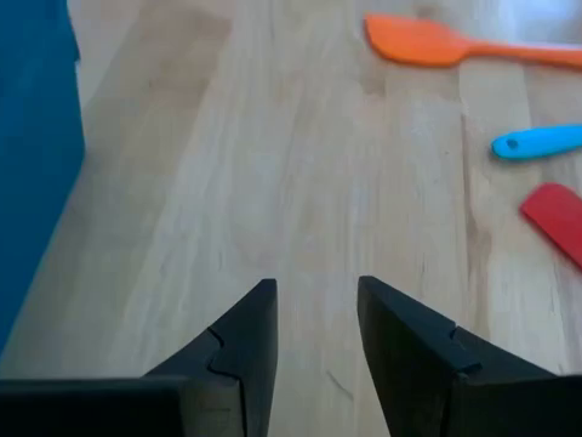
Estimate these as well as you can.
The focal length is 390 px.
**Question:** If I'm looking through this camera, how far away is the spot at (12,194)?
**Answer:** 0.107 metres

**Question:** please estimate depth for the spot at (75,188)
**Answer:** 0.159 metres

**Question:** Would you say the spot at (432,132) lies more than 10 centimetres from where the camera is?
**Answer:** yep

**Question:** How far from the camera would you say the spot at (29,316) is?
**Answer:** 0.134 metres

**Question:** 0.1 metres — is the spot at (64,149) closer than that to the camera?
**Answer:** nope

